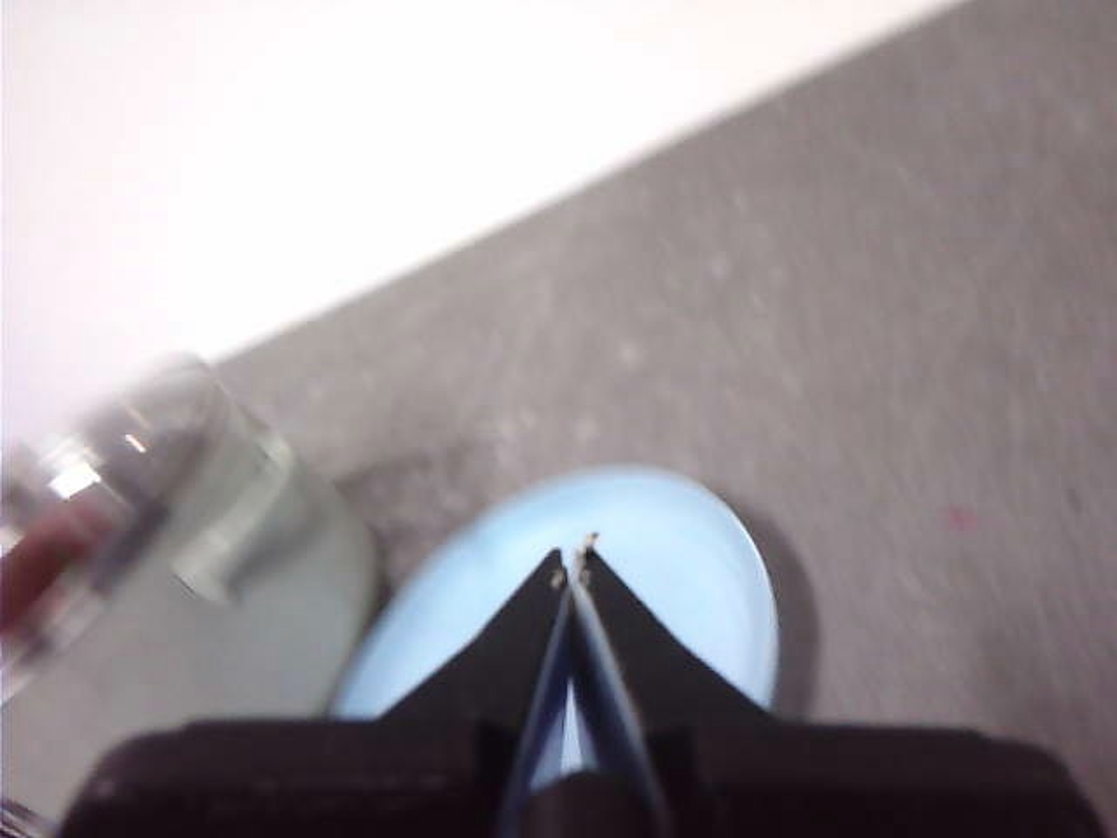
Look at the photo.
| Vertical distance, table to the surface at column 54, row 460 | 142 mm |
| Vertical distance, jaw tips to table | 161 mm |
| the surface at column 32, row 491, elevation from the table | 137 mm |
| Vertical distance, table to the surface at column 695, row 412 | 0 mm |
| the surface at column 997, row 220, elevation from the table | 0 mm |
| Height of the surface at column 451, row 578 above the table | 18 mm |
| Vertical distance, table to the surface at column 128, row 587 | 131 mm |
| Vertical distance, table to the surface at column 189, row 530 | 128 mm |
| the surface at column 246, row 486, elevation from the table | 120 mm |
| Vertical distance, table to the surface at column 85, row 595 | 140 mm |
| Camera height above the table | 247 mm |
